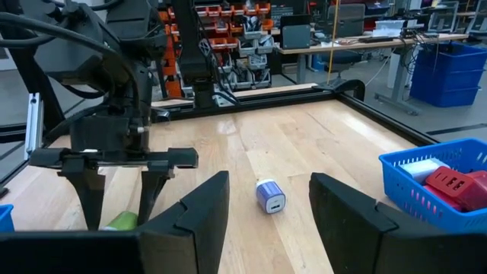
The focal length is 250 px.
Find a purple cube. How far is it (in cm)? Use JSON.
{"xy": [270, 197], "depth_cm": 30.7}
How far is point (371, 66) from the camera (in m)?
3.96
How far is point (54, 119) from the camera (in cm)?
57.4
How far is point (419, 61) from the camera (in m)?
2.81
